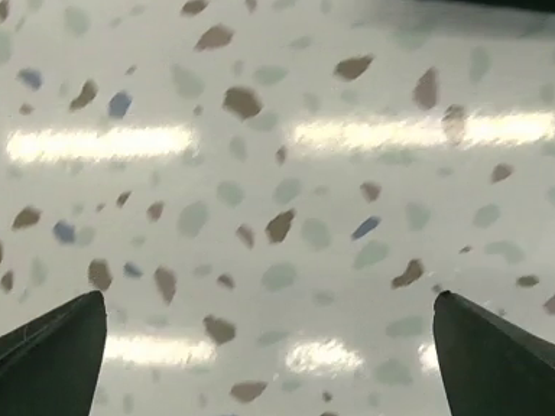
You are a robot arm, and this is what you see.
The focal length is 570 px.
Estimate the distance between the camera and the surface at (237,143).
Around 31.5 centimetres.
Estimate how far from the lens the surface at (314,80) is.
Around 30.7 centimetres.
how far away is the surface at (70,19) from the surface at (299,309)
Around 21.0 centimetres.
